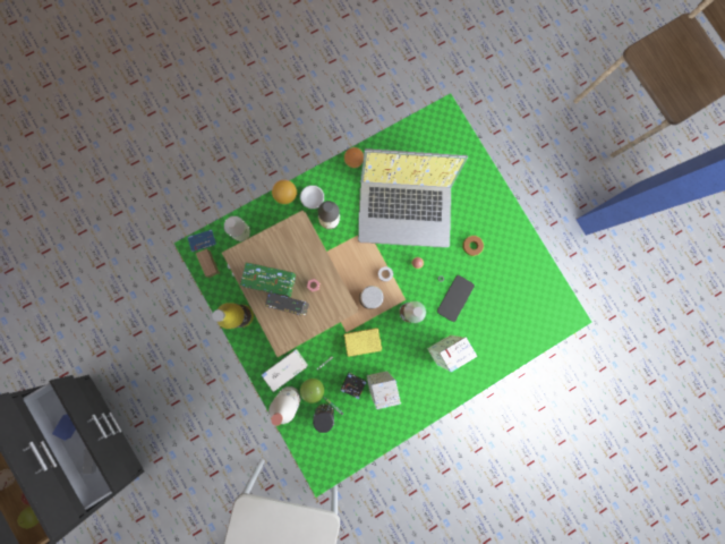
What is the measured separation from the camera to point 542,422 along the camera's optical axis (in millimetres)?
2277

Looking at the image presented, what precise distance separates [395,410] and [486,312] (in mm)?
466

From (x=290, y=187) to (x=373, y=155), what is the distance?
0.302 m

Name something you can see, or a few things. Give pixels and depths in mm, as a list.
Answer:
- box (452, 353): 1303 mm
- sponge (363, 341): 1432 mm
- bottle (284, 406): 1217 mm

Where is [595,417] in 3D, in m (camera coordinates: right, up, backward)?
(1.253, -0.783, -2.296)

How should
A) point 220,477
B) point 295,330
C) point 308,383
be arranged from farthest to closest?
point 220,477 → point 308,383 → point 295,330

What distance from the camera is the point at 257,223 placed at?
4.886 ft

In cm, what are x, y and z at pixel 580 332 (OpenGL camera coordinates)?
(119.6, -33.2, -234.0)

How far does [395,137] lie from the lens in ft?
5.091

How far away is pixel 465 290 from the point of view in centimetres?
150.1

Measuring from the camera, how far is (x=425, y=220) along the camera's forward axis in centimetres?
151.3

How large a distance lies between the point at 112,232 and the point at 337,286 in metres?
1.620

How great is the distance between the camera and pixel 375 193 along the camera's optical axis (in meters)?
1.512

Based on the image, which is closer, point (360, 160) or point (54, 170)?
point (360, 160)

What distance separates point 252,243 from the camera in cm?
122.9

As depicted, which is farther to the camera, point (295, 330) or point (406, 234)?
point (406, 234)

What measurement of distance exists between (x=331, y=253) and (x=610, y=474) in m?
1.984

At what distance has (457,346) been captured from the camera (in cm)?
130.6
